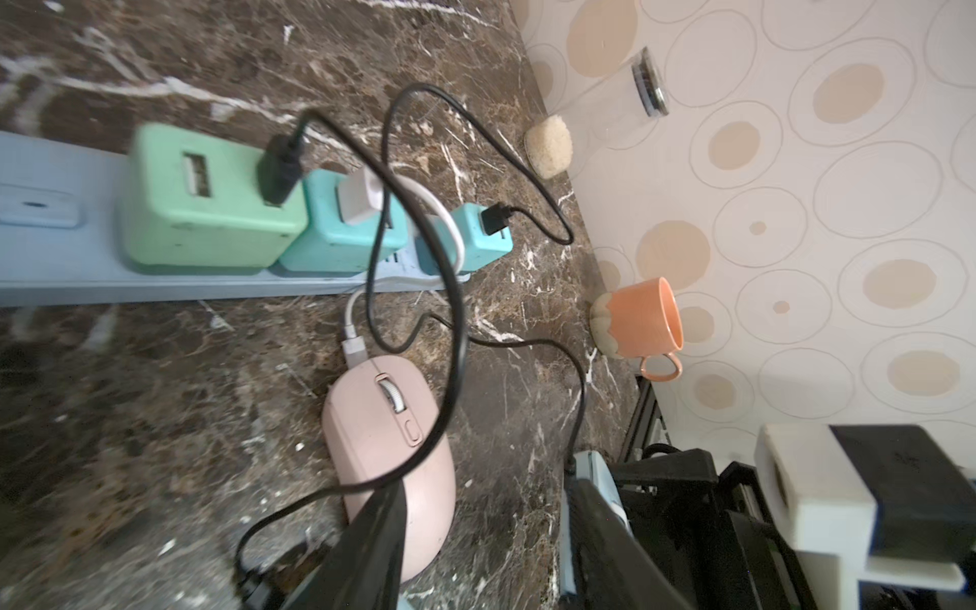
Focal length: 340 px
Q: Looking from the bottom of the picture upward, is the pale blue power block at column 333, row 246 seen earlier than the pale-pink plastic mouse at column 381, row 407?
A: No.
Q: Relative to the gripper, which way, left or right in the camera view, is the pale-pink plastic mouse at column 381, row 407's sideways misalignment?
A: Left.
